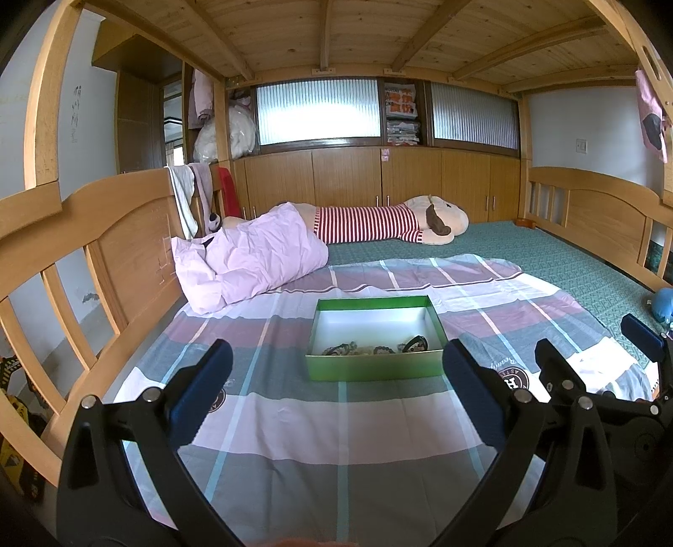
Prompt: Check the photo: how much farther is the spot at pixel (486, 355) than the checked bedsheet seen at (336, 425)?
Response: The spot at pixel (486, 355) is farther by 97 mm.

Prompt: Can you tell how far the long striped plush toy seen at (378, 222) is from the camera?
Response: It's 1250 mm away.

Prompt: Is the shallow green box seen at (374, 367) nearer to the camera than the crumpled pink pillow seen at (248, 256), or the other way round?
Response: It's the shallow green box.

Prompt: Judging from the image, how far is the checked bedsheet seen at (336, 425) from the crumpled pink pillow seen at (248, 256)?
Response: Looks like 603 mm.

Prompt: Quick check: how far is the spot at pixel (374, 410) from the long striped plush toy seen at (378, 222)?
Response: I get 979 mm.

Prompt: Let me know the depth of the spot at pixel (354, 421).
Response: It's 384 mm away.

